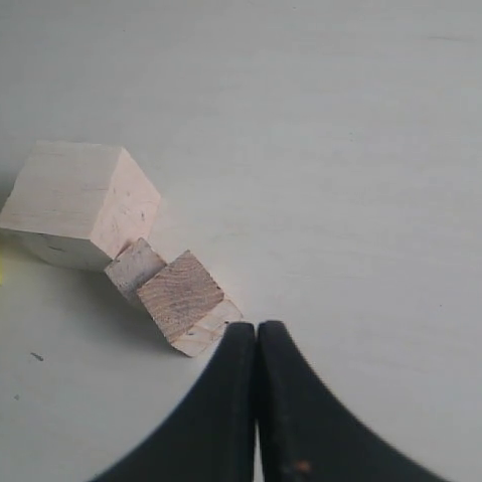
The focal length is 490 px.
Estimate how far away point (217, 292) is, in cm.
33.7
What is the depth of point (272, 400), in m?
0.083
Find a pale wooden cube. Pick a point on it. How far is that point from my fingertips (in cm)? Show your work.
Where the fingertips would meet: at (256, 360), depth ≈ 12.0 cm
Pale wooden cube: at (83, 202), depth ≈ 36.0 cm
Forward = object depth - fingertip depth = 36.0 - 12.0 = 24.0 cm
Right of the fingertips ≈ -12.3 cm
Down from the fingertips ≈ -4.7 cm
Total distance = √(forward² + right² + down²) = √(24.0² + (-12.3)² + (-4.7)²) = 27.4 cm
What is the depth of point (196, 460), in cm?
6.5
